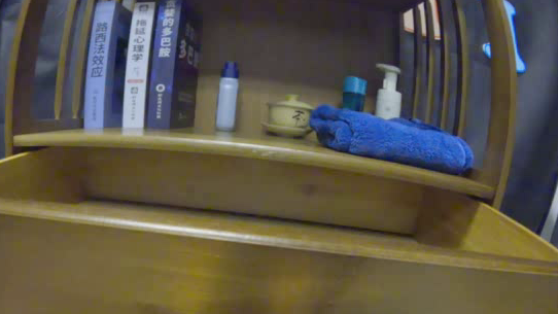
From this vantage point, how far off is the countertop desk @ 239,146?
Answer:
The camera is 30.9 cm from the countertop desk @ 239,146.
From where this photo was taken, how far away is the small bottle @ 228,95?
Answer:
Approximately 55.6 cm.
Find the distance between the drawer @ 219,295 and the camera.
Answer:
It's roughly 12.2 cm from the lens.
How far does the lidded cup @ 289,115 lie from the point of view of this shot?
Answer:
Approximately 55.5 cm.
